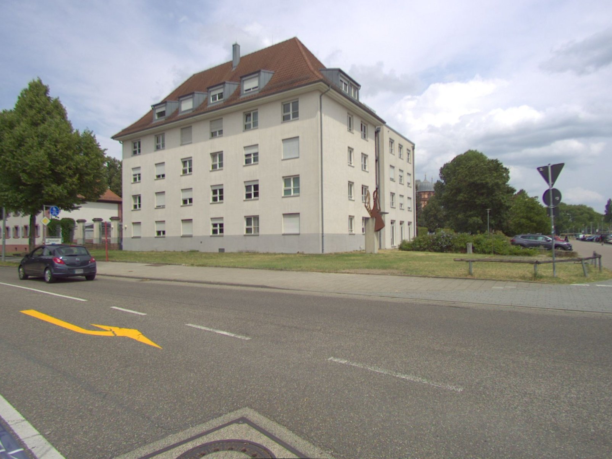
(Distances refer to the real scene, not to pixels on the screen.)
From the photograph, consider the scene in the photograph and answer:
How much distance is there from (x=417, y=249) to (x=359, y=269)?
1730 cm

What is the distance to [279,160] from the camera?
2824cm

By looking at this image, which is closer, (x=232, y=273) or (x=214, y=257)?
(x=232, y=273)

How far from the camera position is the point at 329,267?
16.8 metres

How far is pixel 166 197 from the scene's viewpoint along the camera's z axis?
34953 millimetres

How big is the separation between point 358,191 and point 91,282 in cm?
2235

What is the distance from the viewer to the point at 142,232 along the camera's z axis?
3684cm

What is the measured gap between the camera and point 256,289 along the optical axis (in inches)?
470

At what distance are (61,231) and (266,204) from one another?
102 feet

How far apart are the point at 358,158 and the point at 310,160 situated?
276 inches

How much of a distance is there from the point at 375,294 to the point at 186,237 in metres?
26.4

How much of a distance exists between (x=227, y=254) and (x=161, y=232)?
9.70m

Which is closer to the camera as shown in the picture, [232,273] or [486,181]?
[232,273]

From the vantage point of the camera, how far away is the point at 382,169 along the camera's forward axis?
37.6 meters

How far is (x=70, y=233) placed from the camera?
44910 mm

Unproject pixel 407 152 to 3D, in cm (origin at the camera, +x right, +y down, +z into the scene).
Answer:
(1168, -869, 4481)

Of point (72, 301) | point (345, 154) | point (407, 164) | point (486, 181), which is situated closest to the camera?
point (72, 301)

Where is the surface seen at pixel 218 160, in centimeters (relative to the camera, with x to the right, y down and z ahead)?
(-739, -567, 3192)

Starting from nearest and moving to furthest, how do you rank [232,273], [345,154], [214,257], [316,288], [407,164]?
[316,288] → [232,273] → [214,257] → [345,154] → [407,164]

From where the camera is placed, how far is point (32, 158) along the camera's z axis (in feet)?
73.2

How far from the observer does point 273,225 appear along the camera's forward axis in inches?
1120

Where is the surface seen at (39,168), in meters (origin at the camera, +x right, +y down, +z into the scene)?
(-14.93, -3.31, 20.68)

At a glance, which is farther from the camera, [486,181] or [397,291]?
[486,181]
